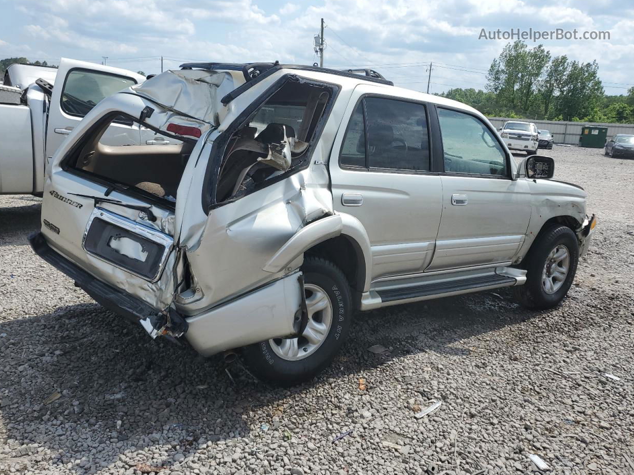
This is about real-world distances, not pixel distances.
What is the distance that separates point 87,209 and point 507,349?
343 centimetres

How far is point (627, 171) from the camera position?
76.3 feet

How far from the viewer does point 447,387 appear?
3771 millimetres

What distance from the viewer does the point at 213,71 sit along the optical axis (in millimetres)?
3284

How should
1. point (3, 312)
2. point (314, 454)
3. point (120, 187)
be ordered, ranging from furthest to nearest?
point (3, 312) > point (120, 187) > point (314, 454)

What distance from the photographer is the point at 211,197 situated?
295 cm

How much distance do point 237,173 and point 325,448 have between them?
1.66 meters

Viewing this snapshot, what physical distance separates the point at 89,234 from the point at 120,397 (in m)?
1.02

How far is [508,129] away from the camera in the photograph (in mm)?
29175

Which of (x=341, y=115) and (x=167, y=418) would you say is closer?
(x=167, y=418)

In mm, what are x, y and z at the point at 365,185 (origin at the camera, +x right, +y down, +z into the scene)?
(337, -363, 3768)

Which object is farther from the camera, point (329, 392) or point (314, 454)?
point (329, 392)

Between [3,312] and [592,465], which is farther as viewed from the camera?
[3,312]

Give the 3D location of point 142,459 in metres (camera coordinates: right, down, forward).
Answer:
(-0.89, 1.13, 2.75)

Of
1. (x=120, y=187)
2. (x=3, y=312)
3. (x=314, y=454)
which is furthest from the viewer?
(x=3, y=312)

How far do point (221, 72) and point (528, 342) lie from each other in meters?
3.41

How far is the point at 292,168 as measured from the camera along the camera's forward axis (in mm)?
3380

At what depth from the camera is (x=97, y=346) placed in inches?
153

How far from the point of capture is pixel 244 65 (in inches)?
133

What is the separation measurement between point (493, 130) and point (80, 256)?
3.61 metres

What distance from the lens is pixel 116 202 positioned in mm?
3244

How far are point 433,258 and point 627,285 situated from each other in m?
3.63

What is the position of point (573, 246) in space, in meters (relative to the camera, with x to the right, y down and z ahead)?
(2.66, 0.09, 5.59)
